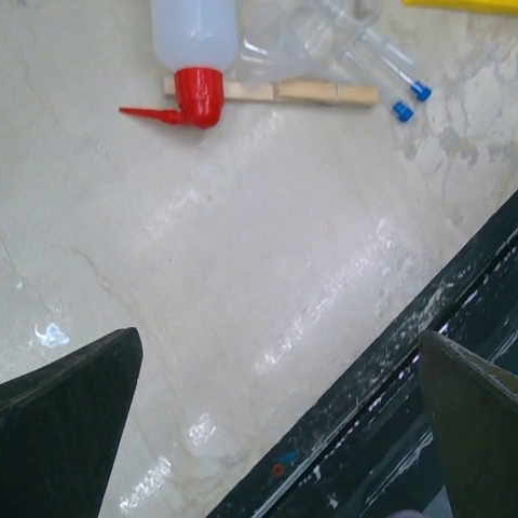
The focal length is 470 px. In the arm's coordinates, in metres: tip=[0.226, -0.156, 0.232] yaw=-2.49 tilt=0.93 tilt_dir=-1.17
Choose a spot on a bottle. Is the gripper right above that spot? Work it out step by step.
Bottle: at (194, 24)
Spot straight below the gripper: (197, 306)
Error right in the picture ≈ -0.012 m
Error up in the picture ≈ 0.189 m
Picture right, in the arm's axes = (cos(yaw), sin(yaw)) = (cos(-2.49), sin(-2.49)) = (-0.795, -0.606)
Picture up, in the arm's axes = (-sin(yaw), cos(yaw)) = (0.606, -0.795)
Move = error right * picture right + error up * picture up = -0.012 * (-0.795, -0.606) + 0.189 * (0.606, -0.795) = (0.124, -0.143) m
New position = tip + move = (0.226, -0.156) + (0.124, -0.143) = (0.350, -0.299) m
Length of the move = sqrt(0.124^2 + (-0.143)^2) = 0.189 m
Lined up (within 0.02 m)? 0.189 >= 0.02, so no
